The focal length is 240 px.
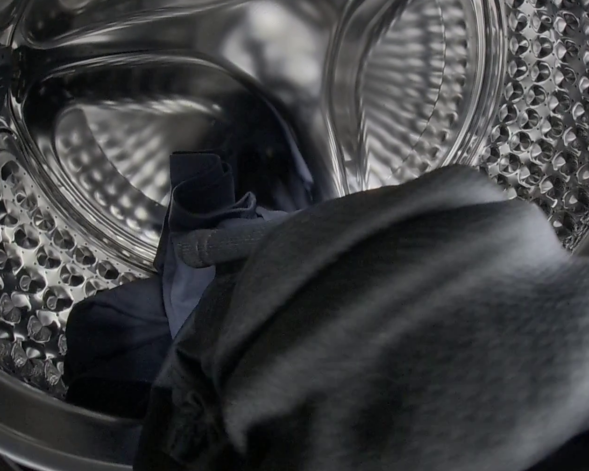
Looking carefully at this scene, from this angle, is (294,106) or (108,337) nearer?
(108,337)

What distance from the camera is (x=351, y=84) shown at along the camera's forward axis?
0.190 metres

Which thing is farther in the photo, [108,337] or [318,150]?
[318,150]

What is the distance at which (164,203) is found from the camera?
0.795 feet

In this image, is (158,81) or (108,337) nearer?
(108,337)

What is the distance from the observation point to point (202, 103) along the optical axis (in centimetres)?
19.7

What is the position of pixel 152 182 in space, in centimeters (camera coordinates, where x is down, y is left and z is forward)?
(-5.5, 14.4, 22.9)

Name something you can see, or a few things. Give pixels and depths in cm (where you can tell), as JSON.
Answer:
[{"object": "steel drum", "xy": [112, 139]}, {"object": "dark blue garment", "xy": [196, 205], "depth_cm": 23.7}]

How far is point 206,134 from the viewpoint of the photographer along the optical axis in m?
0.215

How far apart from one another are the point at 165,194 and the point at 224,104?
0.109m

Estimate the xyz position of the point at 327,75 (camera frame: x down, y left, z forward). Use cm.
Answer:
(-13.3, -2.4, 18.2)

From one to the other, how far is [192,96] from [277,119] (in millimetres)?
77

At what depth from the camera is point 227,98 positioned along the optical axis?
0.195m

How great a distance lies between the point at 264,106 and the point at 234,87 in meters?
0.030

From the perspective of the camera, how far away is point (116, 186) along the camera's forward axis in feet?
0.711

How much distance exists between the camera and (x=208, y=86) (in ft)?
0.611

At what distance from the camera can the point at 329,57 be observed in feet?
0.569
